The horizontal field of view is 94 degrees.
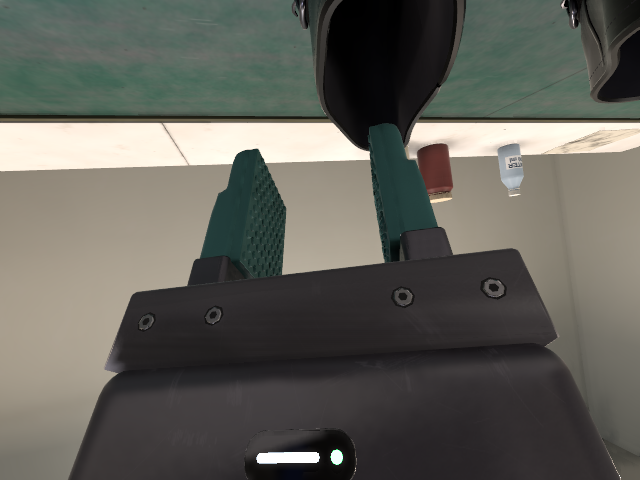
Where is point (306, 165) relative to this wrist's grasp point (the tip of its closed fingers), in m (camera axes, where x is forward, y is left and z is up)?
(1.867, 0.092, 0.473)

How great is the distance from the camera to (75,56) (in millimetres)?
415

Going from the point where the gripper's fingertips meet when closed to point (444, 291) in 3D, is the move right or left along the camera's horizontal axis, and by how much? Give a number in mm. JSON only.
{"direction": "right", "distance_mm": 25}

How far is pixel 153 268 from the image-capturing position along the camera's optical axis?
1741mm

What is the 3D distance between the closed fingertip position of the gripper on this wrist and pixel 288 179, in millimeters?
1881

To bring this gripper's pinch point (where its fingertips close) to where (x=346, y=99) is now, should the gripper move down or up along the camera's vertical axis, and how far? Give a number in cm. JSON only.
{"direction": "up", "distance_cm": 6.0}

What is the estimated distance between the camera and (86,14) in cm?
35.1

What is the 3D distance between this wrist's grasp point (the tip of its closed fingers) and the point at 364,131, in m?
0.089

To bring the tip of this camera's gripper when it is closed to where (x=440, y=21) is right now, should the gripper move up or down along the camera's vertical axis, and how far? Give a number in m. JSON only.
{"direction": "up", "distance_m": 0.058}

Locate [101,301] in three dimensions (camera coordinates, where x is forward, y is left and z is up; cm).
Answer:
(166.9, 123.0, -34.6)

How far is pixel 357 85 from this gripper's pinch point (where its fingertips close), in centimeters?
10.7

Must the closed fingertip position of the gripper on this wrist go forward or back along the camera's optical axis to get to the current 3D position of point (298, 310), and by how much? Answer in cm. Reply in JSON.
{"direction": "back", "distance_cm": 6.3}

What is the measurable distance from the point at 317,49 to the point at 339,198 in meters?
1.946

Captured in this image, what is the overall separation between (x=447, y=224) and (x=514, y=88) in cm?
167.4

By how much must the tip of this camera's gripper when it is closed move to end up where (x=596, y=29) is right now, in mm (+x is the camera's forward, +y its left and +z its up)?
(15, -133, 73)

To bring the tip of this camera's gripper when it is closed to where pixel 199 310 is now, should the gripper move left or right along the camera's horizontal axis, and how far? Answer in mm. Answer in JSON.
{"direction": "left", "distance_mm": 30}

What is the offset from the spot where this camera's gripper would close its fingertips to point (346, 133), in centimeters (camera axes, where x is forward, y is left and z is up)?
(4.9, -1.5, 3.5)

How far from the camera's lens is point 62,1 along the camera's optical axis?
331 millimetres

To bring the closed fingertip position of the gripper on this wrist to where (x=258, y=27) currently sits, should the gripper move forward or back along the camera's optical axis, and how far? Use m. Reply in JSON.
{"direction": "forward", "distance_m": 0.270}

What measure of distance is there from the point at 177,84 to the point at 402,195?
55.5cm
